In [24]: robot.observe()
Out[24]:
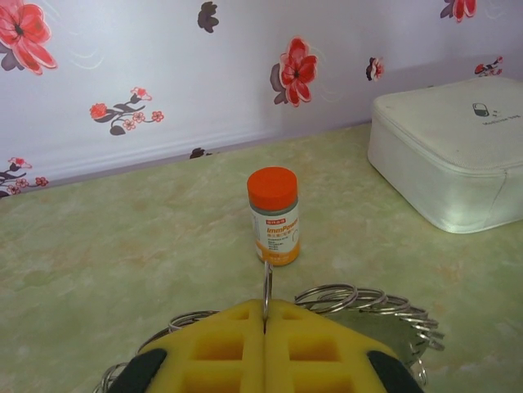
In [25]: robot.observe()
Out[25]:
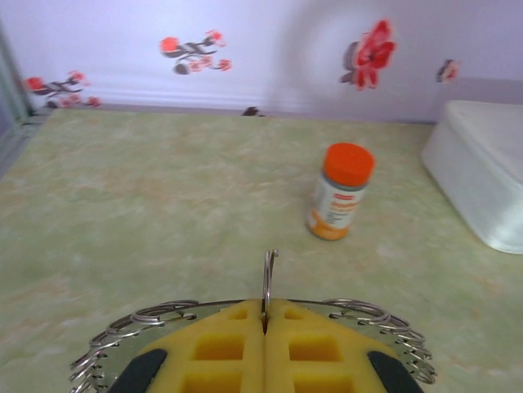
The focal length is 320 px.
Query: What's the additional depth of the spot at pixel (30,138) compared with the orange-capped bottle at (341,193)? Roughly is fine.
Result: 153 mm
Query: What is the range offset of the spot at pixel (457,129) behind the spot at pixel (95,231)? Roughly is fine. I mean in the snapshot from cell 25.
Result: 84 mm
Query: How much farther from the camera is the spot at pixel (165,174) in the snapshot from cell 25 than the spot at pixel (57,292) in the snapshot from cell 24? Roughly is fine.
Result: 71 mm
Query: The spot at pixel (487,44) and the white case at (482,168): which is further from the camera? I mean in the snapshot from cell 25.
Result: the spot at pixel (487,44)
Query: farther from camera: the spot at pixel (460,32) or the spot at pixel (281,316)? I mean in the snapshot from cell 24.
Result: the spot at pixel (460,32)
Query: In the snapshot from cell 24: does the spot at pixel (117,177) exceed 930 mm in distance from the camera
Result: no
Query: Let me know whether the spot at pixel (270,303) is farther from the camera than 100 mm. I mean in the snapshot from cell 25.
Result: no
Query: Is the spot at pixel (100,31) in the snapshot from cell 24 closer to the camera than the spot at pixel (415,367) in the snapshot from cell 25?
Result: no
